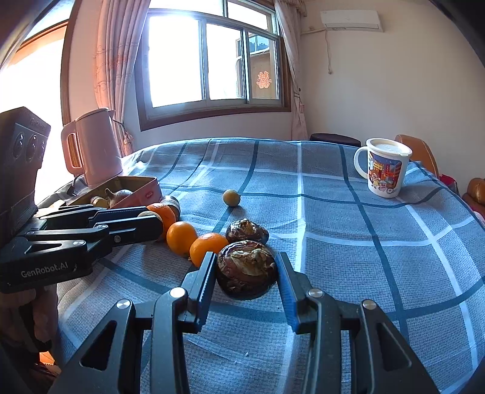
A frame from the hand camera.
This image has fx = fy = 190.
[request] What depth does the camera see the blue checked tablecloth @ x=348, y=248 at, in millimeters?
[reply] 188 millimeters
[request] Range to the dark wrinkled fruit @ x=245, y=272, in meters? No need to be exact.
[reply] 0.10 meters
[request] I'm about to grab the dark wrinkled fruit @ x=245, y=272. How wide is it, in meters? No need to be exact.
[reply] 0.04 meters
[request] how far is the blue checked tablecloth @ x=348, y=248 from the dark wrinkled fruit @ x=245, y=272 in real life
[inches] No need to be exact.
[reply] 6 inches
